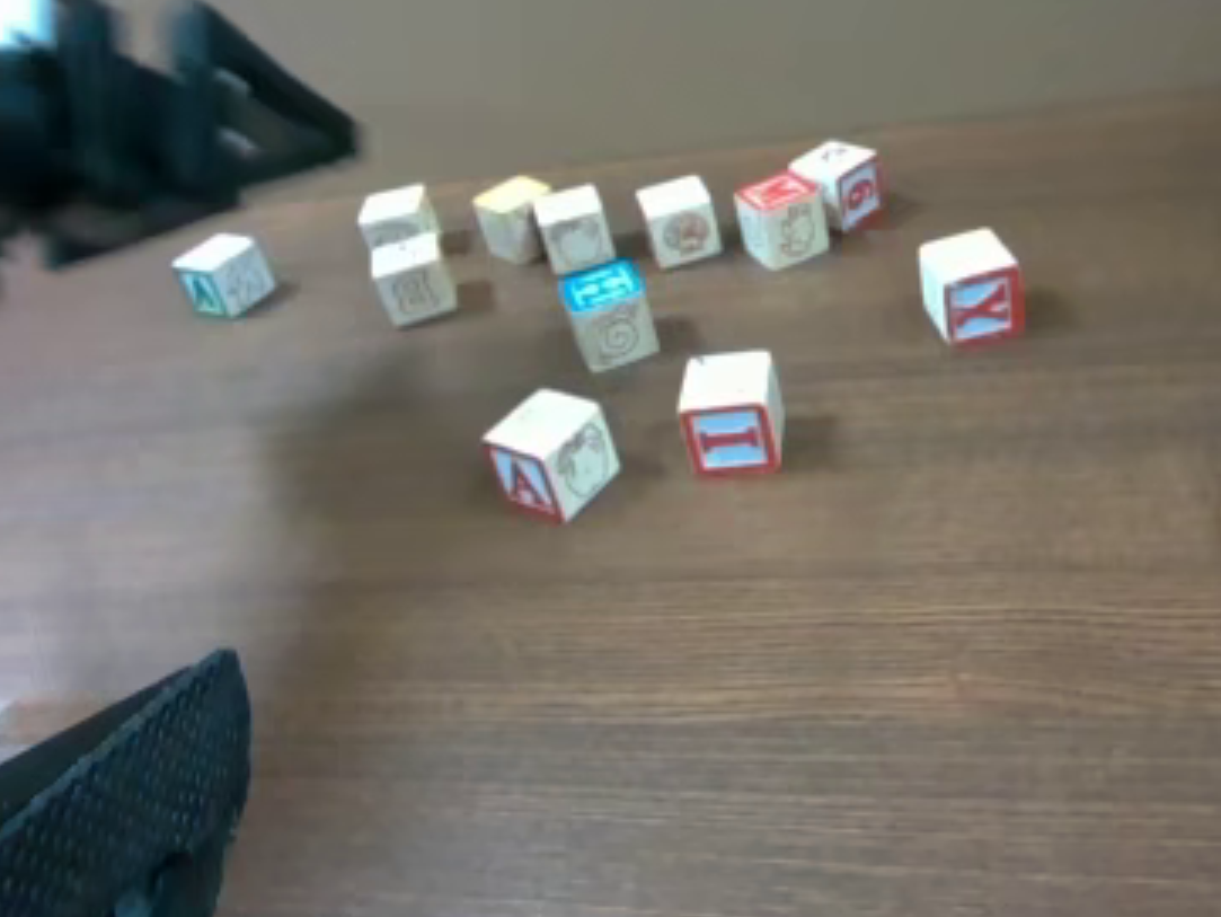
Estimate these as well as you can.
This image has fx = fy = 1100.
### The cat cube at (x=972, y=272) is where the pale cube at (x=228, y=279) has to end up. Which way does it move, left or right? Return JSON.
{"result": "right"}

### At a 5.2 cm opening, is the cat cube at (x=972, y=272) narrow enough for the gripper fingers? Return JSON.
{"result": true}

